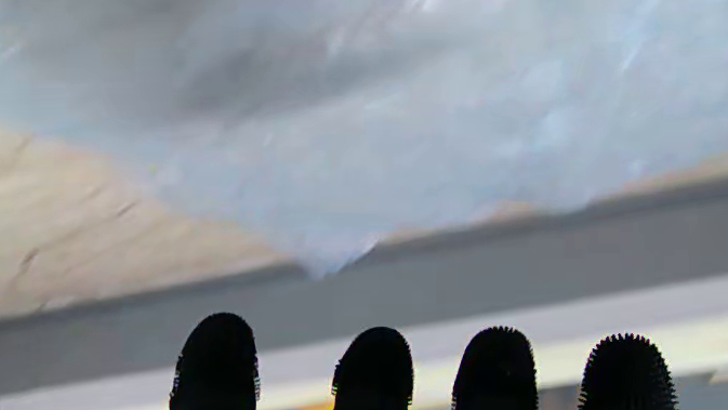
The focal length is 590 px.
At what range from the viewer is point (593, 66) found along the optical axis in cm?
28.8

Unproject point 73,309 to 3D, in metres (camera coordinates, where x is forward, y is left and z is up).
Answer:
(0.568, 0.292, -0.105)

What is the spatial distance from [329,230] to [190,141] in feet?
0.634

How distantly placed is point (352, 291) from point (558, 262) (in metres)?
0.178

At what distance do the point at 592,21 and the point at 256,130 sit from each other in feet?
0.504

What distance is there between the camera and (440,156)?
365mm

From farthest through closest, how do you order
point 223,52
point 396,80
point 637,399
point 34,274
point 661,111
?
point 34,274, point 661,111, point 396,80, point 223,52, point 637,399

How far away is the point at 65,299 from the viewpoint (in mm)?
542

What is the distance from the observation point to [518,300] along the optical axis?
19.68 inches

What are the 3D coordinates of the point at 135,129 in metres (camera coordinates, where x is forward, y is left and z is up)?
(0.264, 0.103, 0.034)

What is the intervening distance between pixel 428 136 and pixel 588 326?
9.76 inches

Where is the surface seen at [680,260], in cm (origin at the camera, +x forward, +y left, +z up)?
(49.0, -25.4, -4.6)

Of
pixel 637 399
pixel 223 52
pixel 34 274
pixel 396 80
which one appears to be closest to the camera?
pixel 637 399

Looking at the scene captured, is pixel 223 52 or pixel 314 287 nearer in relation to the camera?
pixel 223 52

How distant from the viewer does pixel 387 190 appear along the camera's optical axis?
0.408 meters

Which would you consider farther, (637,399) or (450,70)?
(450,70)

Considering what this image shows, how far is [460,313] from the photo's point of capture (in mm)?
504

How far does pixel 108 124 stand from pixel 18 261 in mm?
226

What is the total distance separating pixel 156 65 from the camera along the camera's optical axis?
0.731ft

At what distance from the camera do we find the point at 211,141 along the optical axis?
0.289 meters

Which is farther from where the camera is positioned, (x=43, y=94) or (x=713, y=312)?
(x=713, y=312)

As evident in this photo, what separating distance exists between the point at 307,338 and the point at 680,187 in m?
0.342

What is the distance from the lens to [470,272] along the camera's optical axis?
0.517m
